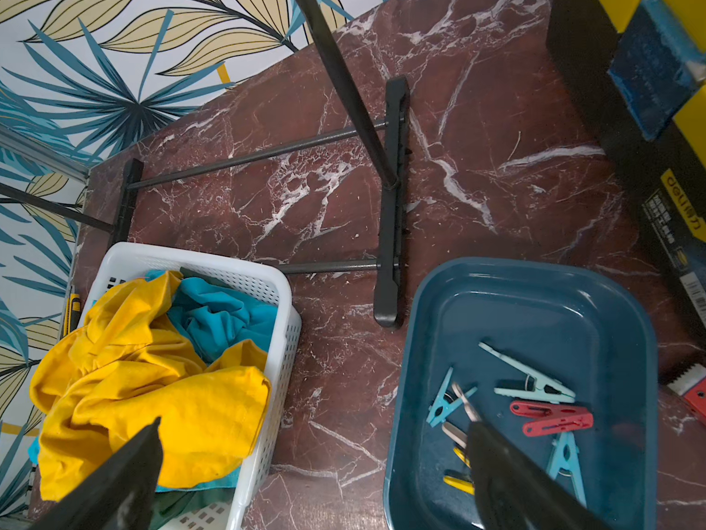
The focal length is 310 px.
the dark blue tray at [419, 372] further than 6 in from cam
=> yes
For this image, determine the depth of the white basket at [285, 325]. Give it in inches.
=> about 11.8 in
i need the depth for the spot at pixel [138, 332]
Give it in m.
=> about 0.275 m
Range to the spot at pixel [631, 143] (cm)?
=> about 28.0 cm
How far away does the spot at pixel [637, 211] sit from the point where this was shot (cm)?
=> about 30.8 cm
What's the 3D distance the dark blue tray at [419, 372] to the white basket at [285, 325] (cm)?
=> about 14.4 cm
